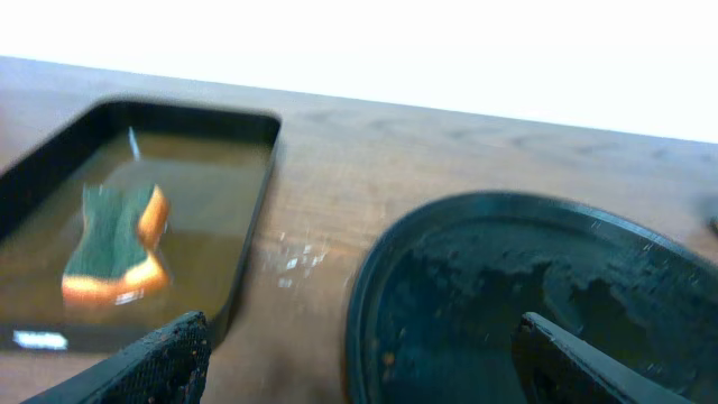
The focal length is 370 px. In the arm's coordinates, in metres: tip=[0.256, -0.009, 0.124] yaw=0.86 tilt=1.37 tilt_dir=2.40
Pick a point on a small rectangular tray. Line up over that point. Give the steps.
Small rectangular tray: at (198, 149)
Where the gripper would land: below the image
Offset right in the image ≈ -0.158 m
Offset up in the image ≈ 0.285 m
Image right, in the arm's axes = (cos(yaw), sin(yaw)) = (cos(0.86), sin(0.86)) = (0.652, 0.758)
Image up, in the arm's axes = (-sin(yaw), cos(yaw)) = (-0.758, 0.652)
Move = offset right * image right + offset up * image up = -0.158 * (0.652, 0.758) + 0.285 * (-0.758, 0.652) = (-0.319, 0.066) m
Target = tip + move = (0.256, -0.009) + (-0.319, 0.066) = (-0.063, 0.057) m
Length of the move = sqrt((-0.319)^2 + 0.066^2) = 0.326 m
Lined up already (within 0.02 m)? 0.326 >= 0.02, so no
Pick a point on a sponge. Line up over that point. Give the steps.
Sponge: at (116, 271)
Where the gripper would land: below the image
Offset right in the image ≈ -0.141 m
Offset up in the image ≈ 0.100 m
Image right, in the arm's axes = (cos(yaw), sin(yaw)) = (cos(0.86), sin(0.86)) = (0.652, 0.758)
Image up, in the arm's axes = (-sin(yaw), cos(yaw)) = (-0.758, 0.652)
Move = offset right * image right + offset up * image up = -0.141 * (0.652, 0.758) + 0.100 * (-0.758, 0.652) = (-0.168, -0.042) m
Target = tip + move = (0.256, -0.009) + (-0.168, -0.042) = (0.088, -0.051) m
Length of the move = sqrt((-0.168)^2 + (-0.042)^2) = 0.173 m
Lined up already (within 0.02 m)? 0.173 >= 0.02, so no
